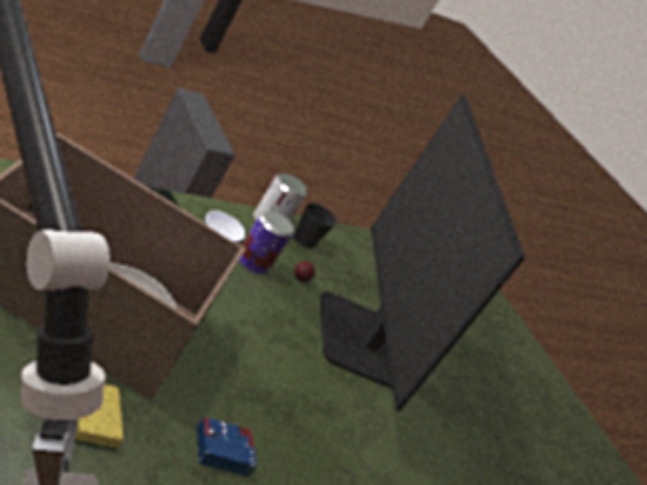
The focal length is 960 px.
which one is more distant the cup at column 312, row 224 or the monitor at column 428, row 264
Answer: cup
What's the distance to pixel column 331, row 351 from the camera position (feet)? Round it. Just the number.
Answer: 6
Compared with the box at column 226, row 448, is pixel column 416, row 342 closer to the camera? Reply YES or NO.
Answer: NO
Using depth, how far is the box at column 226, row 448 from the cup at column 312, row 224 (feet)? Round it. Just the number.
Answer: 2
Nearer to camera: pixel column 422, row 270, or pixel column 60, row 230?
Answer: pixel column 60, row 230
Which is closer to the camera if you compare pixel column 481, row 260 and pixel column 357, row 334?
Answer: pixel column 481, row 260
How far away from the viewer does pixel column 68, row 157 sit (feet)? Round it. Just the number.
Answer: 5
